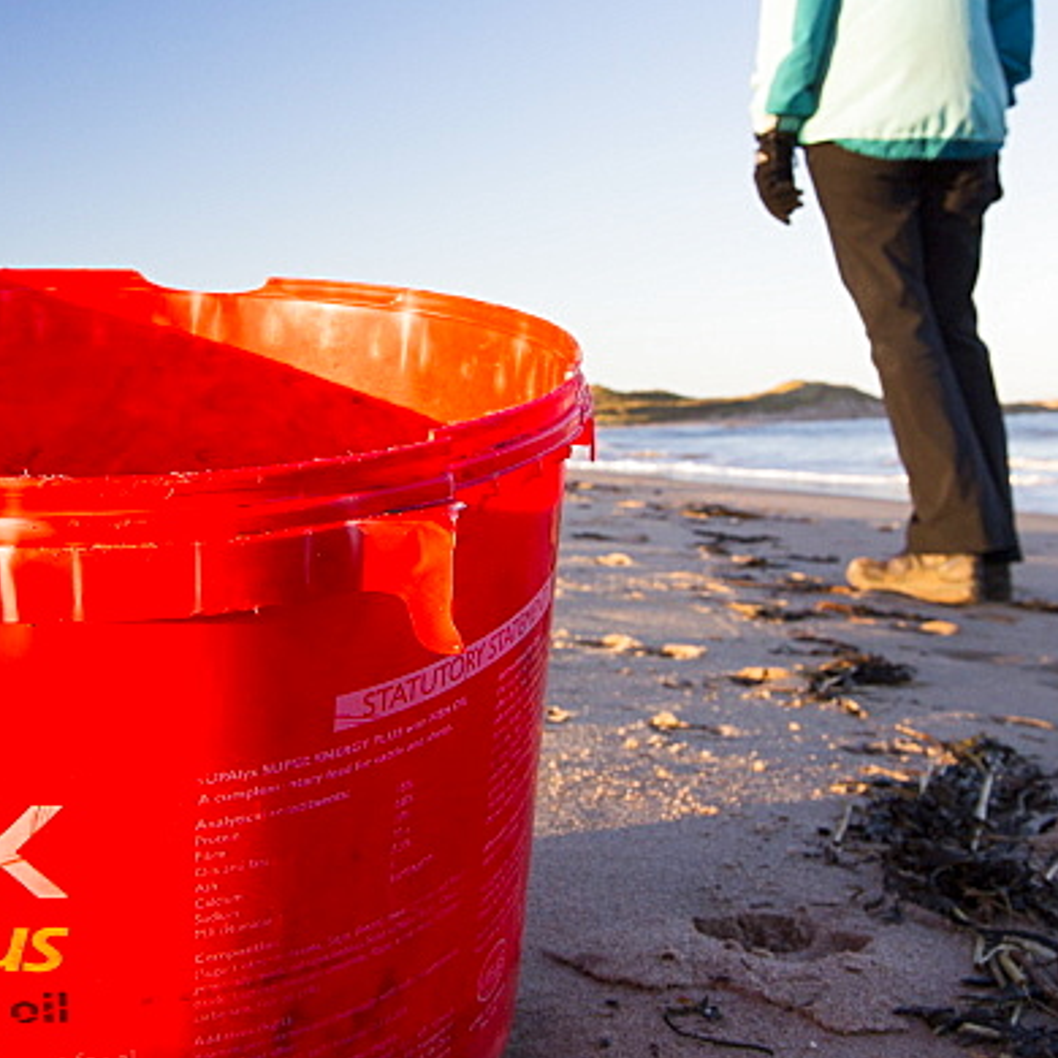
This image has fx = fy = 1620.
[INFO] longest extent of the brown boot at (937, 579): 30 centimeters
